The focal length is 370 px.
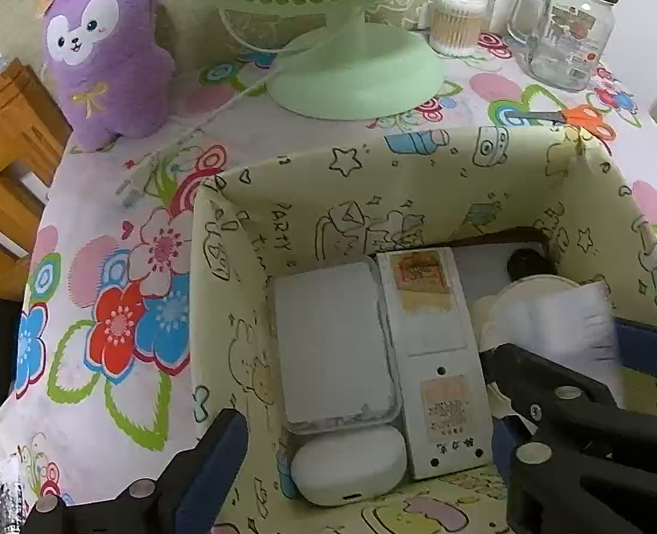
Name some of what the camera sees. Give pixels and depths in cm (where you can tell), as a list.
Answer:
- white oval case (349,464): 14.0 cm
- clear-lidded white box (334,342)

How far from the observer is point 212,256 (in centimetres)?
13.8

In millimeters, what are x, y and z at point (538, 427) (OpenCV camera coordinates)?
(49, 37, 70)

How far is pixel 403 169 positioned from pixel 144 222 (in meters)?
0.218

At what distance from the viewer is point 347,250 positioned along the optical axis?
0.197m

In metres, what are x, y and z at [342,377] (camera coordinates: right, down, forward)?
(0.006, 0.051, 0.164)

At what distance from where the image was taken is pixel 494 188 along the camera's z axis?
0.556 ft

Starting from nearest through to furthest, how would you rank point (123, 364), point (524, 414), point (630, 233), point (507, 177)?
1. point (524, 414)
2. point (630, 233)
3. point (507, 177)
4. point (123, 364)

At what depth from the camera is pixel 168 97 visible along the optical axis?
360mm

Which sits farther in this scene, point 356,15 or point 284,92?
point 284,92

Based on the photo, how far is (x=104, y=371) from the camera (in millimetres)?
220

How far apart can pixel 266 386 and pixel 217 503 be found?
3.06 inches

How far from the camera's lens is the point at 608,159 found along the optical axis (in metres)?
0.137

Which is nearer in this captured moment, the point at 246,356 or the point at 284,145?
the point at 246,356

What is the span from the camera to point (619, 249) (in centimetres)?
13.5

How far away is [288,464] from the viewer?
0.149 metres

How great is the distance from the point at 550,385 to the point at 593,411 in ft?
0.085

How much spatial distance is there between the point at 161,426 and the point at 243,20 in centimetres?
40.8
